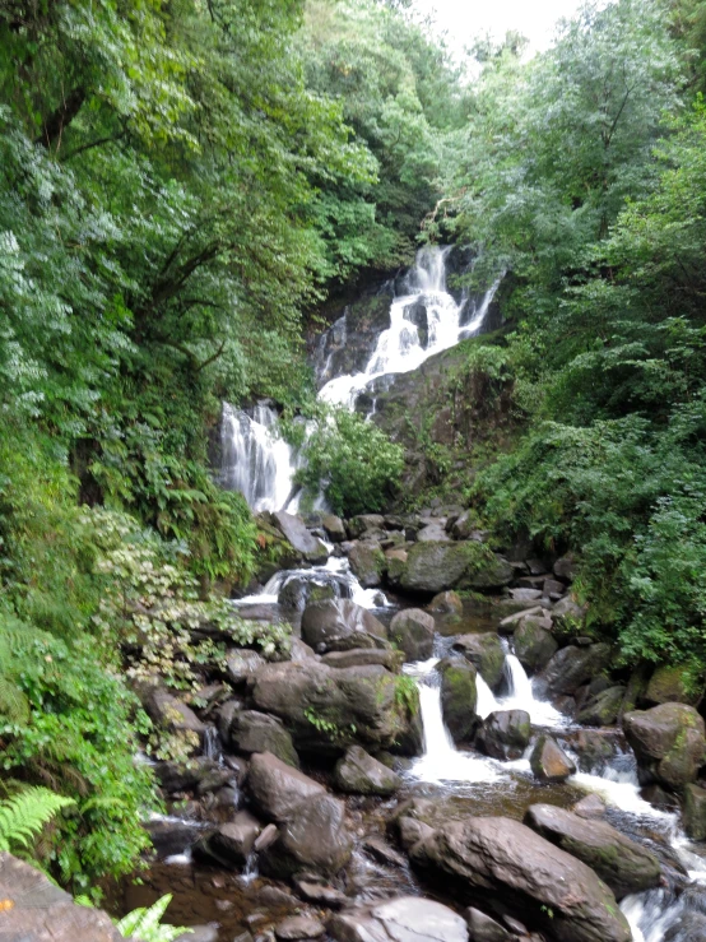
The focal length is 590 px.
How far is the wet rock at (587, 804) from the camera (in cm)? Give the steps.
Opposite edges: (572, 807), (606, 807)
True size: about 33.6 cm
Apparent size = 606 - 572 = 34 px
Distance from the camera = focal length * true size / apparent size = 590 * 33.6 / 34 = 583.1 cm
